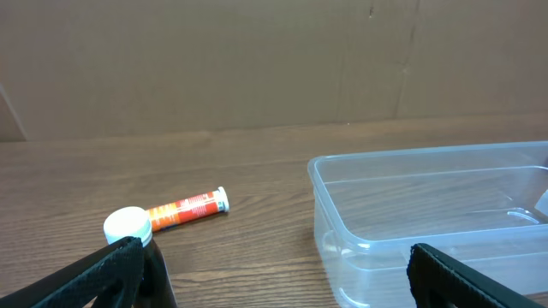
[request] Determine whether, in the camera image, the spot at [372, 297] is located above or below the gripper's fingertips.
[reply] Below
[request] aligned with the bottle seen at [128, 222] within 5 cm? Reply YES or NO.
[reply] NO
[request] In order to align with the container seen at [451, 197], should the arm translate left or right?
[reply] Right
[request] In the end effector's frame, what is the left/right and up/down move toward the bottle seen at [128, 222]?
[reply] Left: 10.4 cm; down: 5.8 cm
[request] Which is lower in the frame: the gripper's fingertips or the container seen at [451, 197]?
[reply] The gripper's fingertips
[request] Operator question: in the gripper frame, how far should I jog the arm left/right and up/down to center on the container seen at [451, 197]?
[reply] Right: 22.8 cm; down: 13.3 cm
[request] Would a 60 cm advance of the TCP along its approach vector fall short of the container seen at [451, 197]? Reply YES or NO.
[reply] NO
